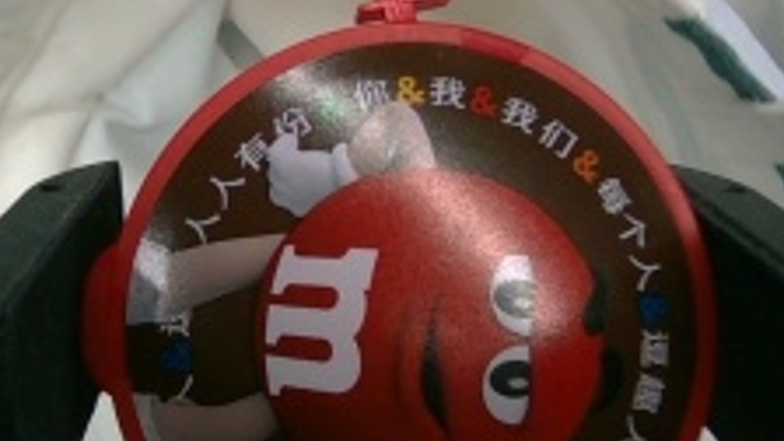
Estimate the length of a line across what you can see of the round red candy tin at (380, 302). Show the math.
Actual span ~ 5.7 cm
Endpoints: (103, 302), (712, 302)
Span in the image = 712 - 103 = 609 px
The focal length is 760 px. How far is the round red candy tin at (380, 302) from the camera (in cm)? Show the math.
Depth = focal length * actual span / span in the image = 760 * 5.7 / 609 = 7.1 cm
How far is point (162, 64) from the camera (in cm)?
21.9
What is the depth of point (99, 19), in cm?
20.2
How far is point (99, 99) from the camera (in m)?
0.22
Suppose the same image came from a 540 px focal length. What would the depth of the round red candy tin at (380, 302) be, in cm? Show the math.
Depth = focal length * actual span / span in the image = 540 * 5.7 / 609 = 5.1 cm
